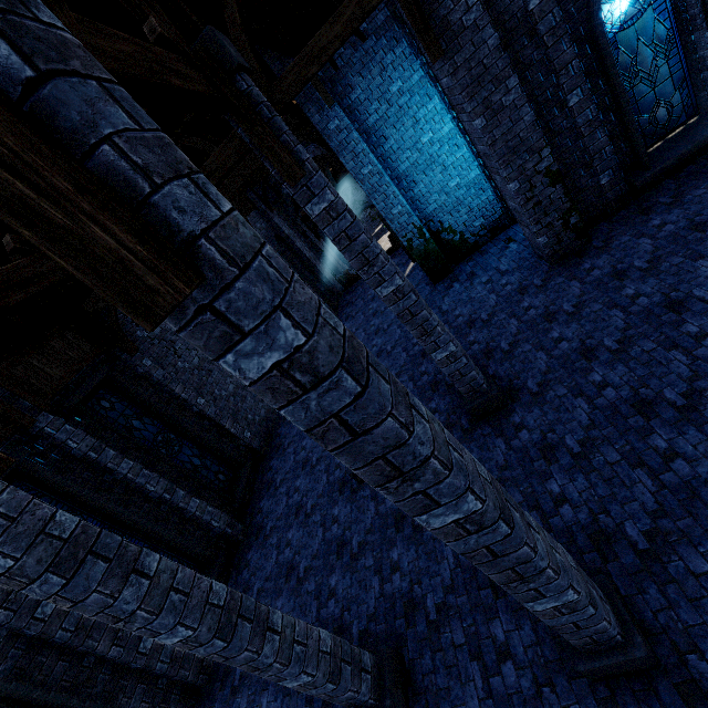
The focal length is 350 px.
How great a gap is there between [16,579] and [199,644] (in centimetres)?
170

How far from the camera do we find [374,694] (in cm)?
452

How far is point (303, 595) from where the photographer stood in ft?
23.5

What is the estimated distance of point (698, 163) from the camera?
797cm

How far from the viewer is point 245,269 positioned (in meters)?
1.48

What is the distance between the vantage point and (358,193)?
91.0ft

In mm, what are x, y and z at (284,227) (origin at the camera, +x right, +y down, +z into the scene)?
(-3409, -6245, 17453)

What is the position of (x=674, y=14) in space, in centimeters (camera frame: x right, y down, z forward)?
(638, -676, 705)

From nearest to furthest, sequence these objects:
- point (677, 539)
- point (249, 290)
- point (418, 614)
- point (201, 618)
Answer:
1. point (249, 290)
2. point (201, 618)
3. point (677, 539)
4. point (418, 614)

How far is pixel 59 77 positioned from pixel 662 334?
7.71 meters

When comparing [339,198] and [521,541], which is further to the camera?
[339,198]

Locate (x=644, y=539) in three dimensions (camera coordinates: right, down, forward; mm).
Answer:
(3531, 2253, 4305)

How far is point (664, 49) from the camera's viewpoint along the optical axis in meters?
7.34

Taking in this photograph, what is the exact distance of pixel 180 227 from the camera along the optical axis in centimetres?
134

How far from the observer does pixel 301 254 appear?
1772 cm

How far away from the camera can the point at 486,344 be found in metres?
8.62

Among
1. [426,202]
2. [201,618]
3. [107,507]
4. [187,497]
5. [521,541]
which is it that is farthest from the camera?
[426,202]

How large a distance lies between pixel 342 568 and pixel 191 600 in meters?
4.22

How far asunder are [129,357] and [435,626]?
388 inches

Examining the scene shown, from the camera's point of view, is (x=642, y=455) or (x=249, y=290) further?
(x=642, y=455)

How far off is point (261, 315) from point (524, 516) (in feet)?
8.84

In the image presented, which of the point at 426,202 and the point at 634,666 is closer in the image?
the point at 634,666

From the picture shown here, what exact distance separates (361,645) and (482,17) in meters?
11.1
